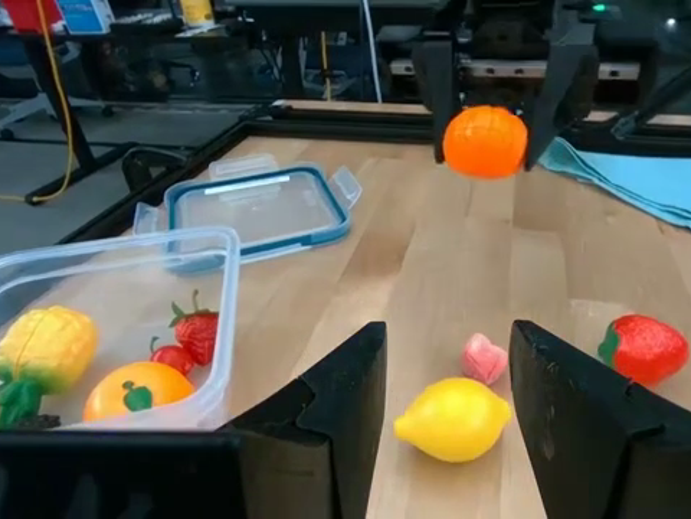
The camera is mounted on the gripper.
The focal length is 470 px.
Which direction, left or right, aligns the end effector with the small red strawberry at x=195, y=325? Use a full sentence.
Relative to my fingers, the small red strawberry at x=195, y=325 is on my left.
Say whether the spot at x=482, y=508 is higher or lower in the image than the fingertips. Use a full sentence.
The spot at x=482, y=508 is lower in the image.
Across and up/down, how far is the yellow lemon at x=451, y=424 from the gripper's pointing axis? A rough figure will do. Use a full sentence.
Aligning the claw with the yellow lemon at x=451, y=424 in gripper coordinates takes 1 centimeter right and 10 centimeters down.
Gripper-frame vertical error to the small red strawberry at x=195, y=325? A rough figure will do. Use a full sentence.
The gripper's vertical error to the small red strawberry at x=195, y=325, expressed in its own frame, is 9 centimeters down.
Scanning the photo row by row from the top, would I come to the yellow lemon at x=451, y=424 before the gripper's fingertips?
No.
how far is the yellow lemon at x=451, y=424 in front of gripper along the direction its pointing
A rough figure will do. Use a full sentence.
The remaining forward travel before the fingers are even with the yellow lemon at x=451, y=424 is 10 centimeters.
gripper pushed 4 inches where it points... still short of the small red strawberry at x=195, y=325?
yes
